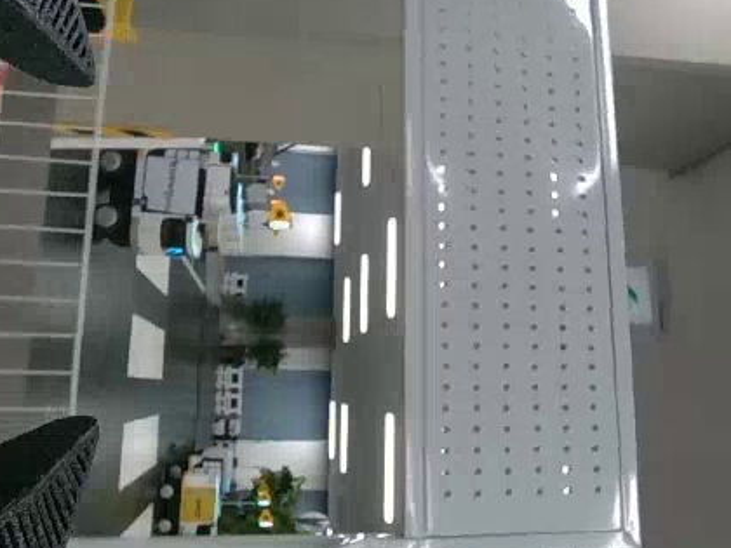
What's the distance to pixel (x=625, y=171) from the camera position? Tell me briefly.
Around 2.62 meters.
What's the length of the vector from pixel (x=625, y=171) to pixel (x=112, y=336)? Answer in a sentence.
My estimate is 4.12 meters.
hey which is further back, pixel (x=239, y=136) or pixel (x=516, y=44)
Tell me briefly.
pixel (x=239, y=136)
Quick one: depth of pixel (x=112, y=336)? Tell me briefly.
About 5.34 meters from the camera.
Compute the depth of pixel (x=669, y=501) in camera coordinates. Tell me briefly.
2.63 meters.
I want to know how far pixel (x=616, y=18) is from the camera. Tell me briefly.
Roughly 1.79 meters from the viewpoint.
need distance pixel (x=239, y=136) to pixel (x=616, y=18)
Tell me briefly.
Estimated: 1.25 meters.
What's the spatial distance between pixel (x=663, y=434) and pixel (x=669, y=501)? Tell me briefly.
Roughly 0.25 meters.
